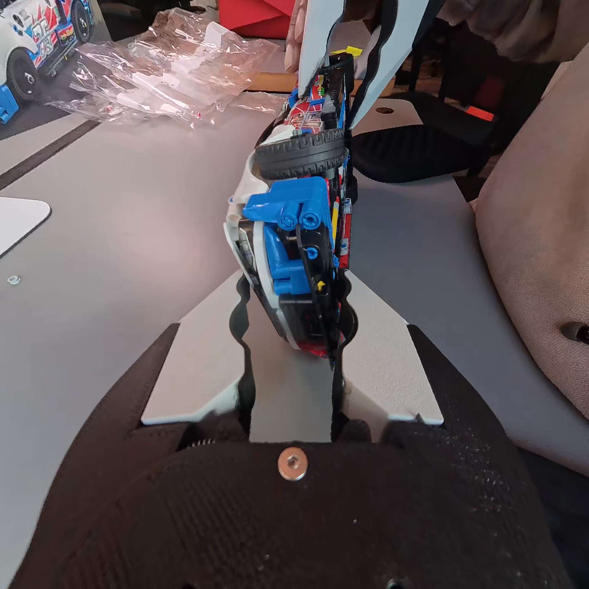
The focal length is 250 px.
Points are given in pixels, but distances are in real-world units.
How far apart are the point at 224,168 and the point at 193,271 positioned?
0.642 ft

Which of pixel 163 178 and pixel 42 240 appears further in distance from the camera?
pixel 163 178

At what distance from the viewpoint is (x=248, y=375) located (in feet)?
0.243

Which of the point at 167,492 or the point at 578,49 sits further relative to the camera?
the point at 578,49

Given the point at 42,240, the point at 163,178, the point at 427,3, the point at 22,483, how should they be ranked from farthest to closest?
the point at 163,178, the point at 42,240, the point at 427,3, the point at 22,483

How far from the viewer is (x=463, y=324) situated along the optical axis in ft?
0.661

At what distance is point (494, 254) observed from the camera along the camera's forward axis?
233 mm

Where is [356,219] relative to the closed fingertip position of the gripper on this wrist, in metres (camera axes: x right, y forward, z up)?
(0.071, 0.132, 0.072)

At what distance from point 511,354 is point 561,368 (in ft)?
0.087

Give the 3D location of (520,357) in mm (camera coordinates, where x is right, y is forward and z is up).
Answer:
(168, 184, -47)

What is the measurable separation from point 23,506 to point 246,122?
537 mm

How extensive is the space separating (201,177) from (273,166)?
278mm

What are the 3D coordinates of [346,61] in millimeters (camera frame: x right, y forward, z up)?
(40, 188, 177)

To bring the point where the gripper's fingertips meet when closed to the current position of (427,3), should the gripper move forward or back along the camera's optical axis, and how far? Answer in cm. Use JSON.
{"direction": "forward", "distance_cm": 1.9}

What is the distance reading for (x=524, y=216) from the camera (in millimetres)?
215

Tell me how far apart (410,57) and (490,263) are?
3.677 metres

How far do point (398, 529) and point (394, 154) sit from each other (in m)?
0.396

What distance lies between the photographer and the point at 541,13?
0.251 metres

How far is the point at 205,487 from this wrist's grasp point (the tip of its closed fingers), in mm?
119

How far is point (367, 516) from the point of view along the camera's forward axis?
0.142ft

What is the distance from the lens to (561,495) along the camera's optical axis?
12.1cm

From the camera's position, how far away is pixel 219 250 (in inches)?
9.86

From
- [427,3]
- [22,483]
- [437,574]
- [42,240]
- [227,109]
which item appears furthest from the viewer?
[227,109]

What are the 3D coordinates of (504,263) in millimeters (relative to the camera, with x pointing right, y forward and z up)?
(186, 220, 27)

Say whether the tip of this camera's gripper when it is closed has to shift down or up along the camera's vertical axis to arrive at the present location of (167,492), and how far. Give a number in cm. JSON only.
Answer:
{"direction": "down", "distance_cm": 5.1}

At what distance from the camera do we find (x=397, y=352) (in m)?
0.081

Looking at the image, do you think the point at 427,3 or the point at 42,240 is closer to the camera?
the point at 427,3
